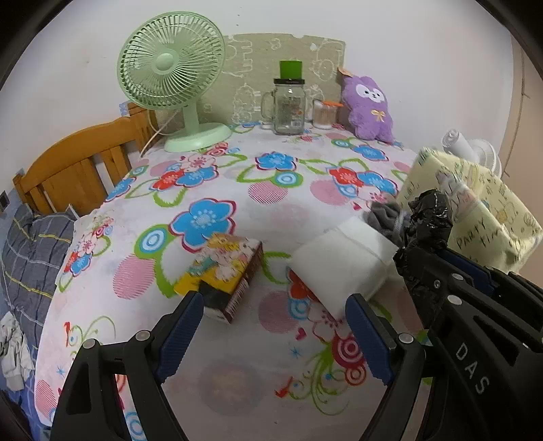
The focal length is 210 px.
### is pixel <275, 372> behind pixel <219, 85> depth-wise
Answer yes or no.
No

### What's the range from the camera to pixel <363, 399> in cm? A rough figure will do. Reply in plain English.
Its depth is about 11 cm.

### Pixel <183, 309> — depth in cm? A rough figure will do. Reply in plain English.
Roughly 9 cm.

